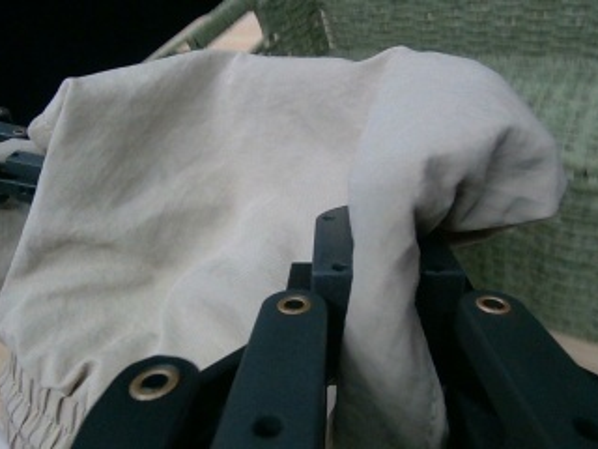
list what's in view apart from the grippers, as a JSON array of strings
["beige cloth item with a gathered edge", "green woven basket"]
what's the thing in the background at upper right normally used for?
It's normally used for holding or carrying things such as laundry.
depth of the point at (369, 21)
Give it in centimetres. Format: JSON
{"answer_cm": 43.0}
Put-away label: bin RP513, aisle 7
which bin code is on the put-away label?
The bin code is RP513.
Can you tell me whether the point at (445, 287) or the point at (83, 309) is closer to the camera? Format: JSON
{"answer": "point at (445, 287)"}
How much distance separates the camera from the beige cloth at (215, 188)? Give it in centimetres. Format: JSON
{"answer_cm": 17.5}
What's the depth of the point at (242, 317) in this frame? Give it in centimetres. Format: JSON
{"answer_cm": 12.4}
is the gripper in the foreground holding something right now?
Yes, some fabric is caught between its fingers.
